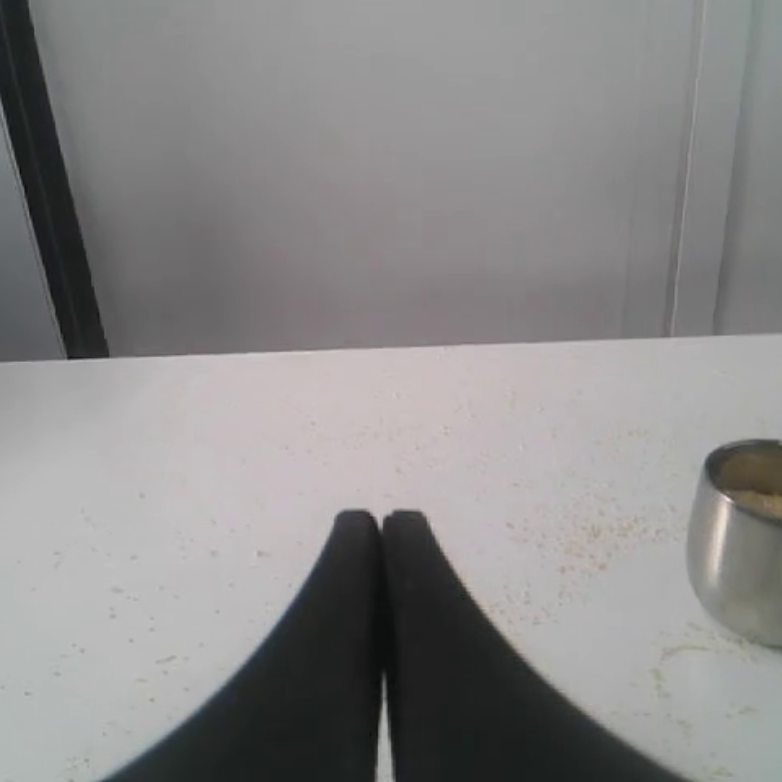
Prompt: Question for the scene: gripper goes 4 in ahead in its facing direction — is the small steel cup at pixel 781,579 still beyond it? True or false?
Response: True.

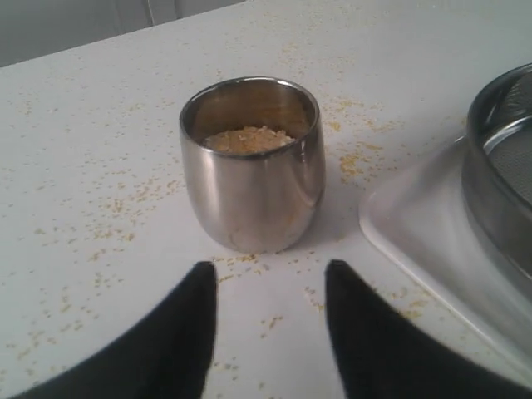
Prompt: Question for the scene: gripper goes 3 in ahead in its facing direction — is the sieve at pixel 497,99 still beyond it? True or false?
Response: True.

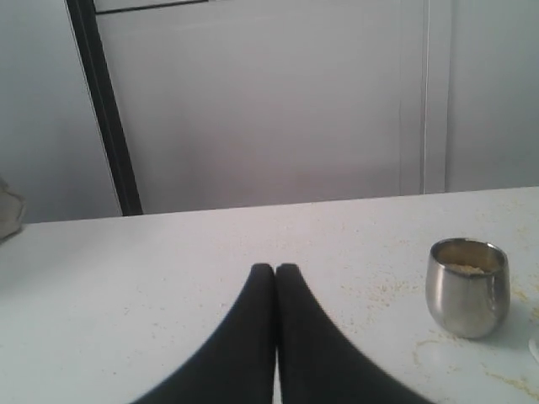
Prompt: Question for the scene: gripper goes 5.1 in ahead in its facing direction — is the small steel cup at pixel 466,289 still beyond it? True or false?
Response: True.

